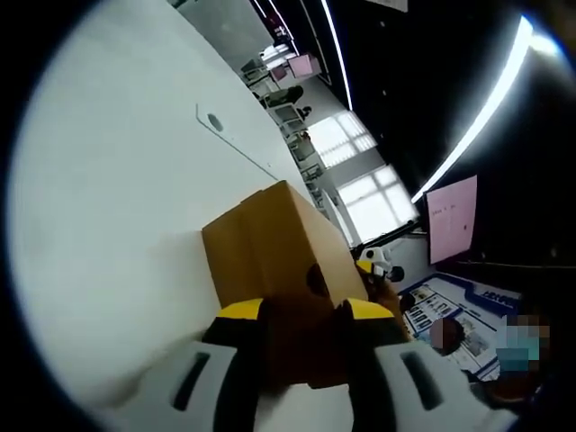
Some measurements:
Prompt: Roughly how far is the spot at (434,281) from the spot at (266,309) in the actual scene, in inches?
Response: 191.0 in.

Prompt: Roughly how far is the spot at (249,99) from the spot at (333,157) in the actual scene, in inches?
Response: 191.9 in.

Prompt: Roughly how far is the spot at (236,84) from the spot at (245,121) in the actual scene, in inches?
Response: 10.5 in.

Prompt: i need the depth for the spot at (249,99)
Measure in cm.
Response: 62.9 cm.

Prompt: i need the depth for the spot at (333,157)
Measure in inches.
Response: 204.9 in.

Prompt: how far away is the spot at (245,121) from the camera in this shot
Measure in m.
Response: 0.440 m.

